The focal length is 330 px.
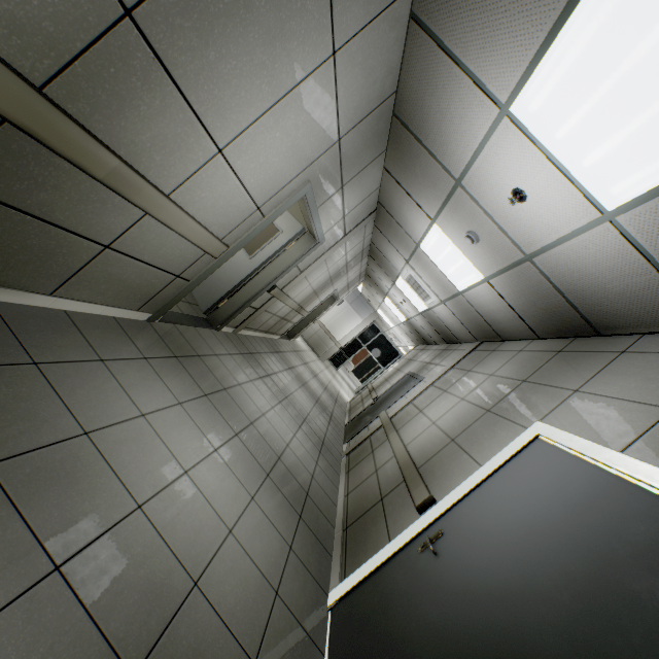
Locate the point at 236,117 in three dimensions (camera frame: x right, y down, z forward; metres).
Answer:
(-0.59, -1.34, 2.09)

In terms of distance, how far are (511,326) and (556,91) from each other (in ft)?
10.4

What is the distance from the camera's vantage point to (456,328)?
21.7 ft

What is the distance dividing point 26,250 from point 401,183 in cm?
386

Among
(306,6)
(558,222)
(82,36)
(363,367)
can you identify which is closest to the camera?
(82,36)

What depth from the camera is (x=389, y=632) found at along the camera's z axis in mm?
1924

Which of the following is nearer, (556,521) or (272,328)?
(556,521)

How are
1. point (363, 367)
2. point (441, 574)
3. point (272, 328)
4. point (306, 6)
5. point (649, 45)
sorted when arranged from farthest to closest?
point (363, 367) > point (272, 328) > point (441, 574) > point (306, 6) > point (649, 45)

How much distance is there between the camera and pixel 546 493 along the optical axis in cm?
197

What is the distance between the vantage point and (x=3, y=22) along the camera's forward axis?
1105mm

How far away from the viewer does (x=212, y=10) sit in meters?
1.50

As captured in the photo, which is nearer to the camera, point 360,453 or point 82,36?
point 82,36

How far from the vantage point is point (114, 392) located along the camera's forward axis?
2238 millimetres

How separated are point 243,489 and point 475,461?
1.97 m

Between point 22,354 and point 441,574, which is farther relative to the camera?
point 441,574

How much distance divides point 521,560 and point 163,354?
3.13 metres

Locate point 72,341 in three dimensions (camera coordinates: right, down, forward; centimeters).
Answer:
(-175, 8, 225)

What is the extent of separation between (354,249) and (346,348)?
11.4 m

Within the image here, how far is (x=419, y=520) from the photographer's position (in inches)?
104

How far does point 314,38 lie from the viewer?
200cm

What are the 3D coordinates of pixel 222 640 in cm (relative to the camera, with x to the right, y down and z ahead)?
(-53, 155, 164)

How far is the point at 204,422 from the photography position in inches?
115

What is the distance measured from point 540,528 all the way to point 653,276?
1822 millimetres
